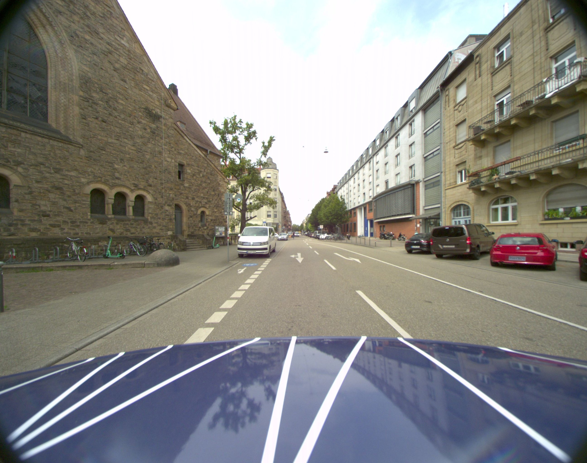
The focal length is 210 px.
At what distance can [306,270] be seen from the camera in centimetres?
877

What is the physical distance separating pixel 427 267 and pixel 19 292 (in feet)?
46.7

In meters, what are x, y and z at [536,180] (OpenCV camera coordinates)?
(13.42, -2.96, 11.44)

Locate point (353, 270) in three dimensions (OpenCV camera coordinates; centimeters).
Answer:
(255, 158, 898)

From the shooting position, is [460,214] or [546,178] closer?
[546,178]

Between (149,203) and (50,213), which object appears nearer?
(50,213)

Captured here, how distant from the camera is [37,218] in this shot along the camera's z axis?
9.29 meters

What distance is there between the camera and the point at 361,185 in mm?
45865

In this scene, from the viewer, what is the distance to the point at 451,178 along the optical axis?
19342mm

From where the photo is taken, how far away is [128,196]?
12.5 meters

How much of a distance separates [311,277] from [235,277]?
2.89 metres

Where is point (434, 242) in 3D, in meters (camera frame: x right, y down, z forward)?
(7.74, 0.47, 11.46)

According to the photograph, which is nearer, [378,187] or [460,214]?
[460,214]

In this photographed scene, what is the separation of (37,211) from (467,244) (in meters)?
20.3

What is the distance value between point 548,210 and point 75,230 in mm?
25544

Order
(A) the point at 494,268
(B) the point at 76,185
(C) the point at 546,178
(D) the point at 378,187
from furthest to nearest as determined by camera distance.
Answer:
1. (D) the point at 378,187
2. (C) the point at 546,178
3. (B) the point at 76,185
4. (A) the point at 494,268

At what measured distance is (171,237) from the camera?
1470 cm

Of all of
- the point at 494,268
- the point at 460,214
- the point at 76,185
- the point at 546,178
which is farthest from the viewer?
the point at 460,214

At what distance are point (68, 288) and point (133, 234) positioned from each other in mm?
7843

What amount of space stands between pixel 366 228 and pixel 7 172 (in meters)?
46.2

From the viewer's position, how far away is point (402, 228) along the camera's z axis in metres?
28.4

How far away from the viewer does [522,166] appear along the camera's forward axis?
12.8 meters

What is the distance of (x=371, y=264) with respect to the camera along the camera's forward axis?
10722 mm
